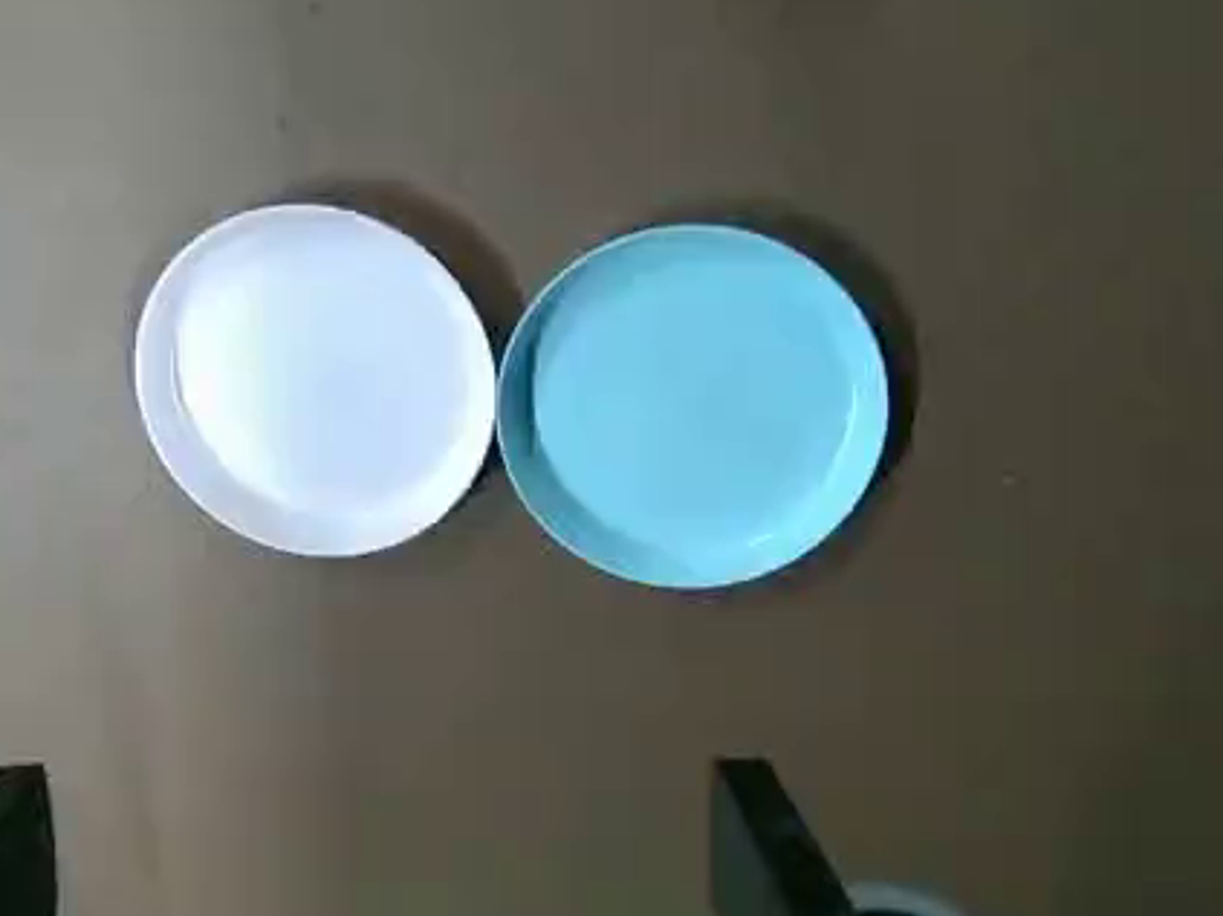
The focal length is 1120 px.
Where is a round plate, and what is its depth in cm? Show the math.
Pixel: (695, 408)
Endpoints: (501, 407), (886, 407)
Size in pixels = 886 - 501 = 385 px
True size ≈ 18.2 cm
Depth = focal length * true size / size in pixels = 1120 * 18.2 / 385 = 52.9 cm
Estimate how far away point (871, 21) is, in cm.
48.4
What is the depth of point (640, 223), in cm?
52.5
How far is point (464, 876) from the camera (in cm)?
65.9
